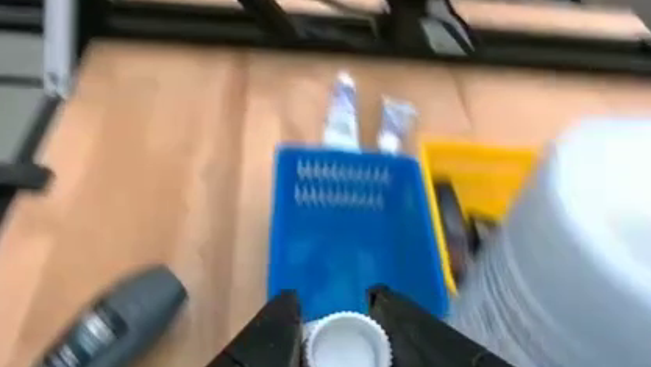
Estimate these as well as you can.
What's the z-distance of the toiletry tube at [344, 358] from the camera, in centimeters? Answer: around 8.3 centimeters
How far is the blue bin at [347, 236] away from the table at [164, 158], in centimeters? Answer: around 17.8 centimeters
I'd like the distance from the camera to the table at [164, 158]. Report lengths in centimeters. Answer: around 44.9 centimeters
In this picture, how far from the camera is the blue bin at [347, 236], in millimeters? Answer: around 415 millimeters
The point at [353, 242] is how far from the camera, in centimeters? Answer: around 41.2 centimeters
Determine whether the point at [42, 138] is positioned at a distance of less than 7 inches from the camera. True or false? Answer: false
